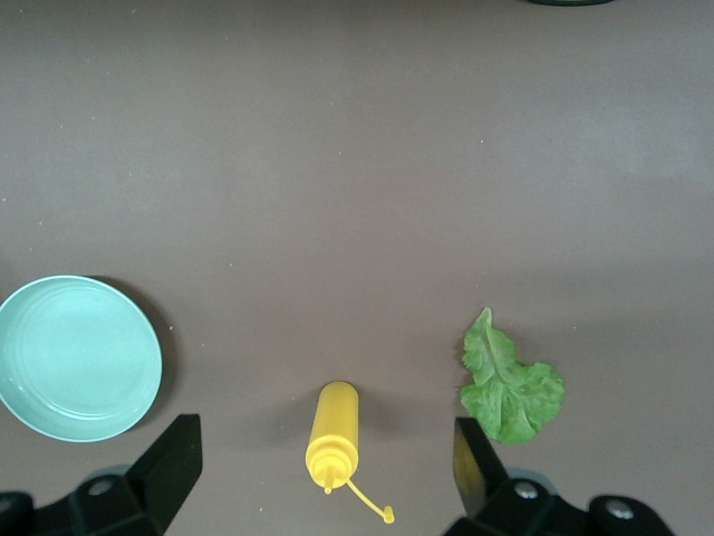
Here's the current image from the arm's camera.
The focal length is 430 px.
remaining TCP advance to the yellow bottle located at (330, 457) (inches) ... 8
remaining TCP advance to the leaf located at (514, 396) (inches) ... 13
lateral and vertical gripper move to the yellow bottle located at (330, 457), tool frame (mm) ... 12 left, 126 down
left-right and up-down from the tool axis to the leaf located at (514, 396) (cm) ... 20 right, 13 down
